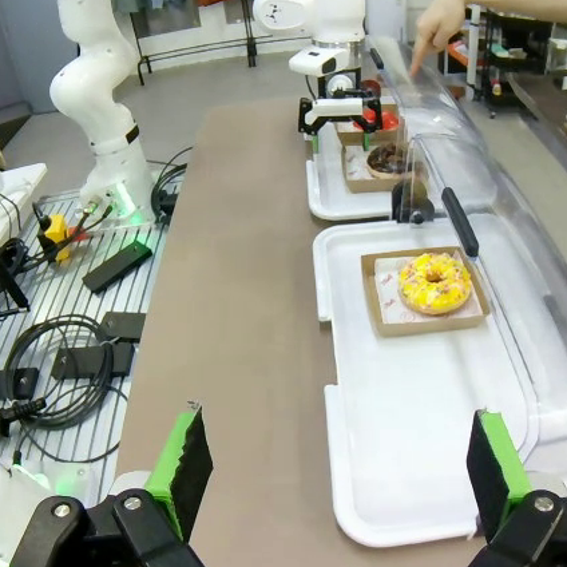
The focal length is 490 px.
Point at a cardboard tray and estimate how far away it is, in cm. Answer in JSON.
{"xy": [429, 322], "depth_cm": 57.2}
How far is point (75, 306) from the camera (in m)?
0.89
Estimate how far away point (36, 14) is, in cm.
311.6
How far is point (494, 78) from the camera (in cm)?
290.6
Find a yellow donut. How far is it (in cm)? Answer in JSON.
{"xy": [436, 286], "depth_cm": 59.9}
